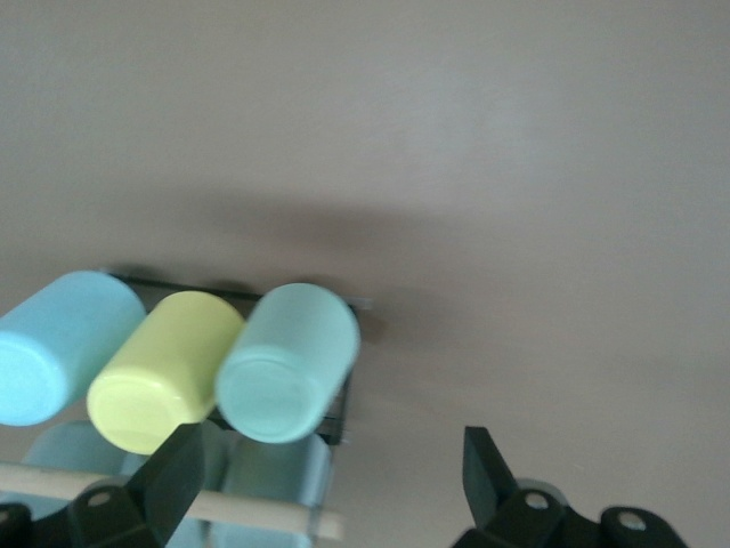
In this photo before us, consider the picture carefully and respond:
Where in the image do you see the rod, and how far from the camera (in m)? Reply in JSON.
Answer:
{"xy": [252, 517], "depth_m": 0.225}

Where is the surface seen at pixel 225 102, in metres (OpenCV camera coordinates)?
(-0.112, -0.136, 0.345)

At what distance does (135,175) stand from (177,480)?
0.305 m

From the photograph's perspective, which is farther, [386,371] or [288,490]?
[386,371]

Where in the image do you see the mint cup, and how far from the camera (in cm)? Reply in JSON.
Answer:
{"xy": [291, 365], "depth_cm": 22.5}

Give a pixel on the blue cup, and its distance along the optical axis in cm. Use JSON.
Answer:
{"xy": [63, 348], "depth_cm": 23.7}

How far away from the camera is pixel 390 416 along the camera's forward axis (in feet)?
1.330

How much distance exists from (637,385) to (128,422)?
39.8 cm

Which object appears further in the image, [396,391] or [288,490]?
[396,391]

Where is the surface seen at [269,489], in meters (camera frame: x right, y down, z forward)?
(-0.058, 0.127, 0.260)

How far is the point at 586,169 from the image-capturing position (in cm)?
34.6

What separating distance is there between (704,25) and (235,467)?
1.471 ft

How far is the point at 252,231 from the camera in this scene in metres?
0.369

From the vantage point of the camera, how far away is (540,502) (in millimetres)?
103

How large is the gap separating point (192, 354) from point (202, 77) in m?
0.222

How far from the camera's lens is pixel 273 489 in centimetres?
26.1

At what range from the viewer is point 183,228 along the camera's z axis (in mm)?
371

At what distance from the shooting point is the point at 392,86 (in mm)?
337

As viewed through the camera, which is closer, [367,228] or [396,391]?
[367,228]

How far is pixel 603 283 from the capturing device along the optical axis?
368 millimetres
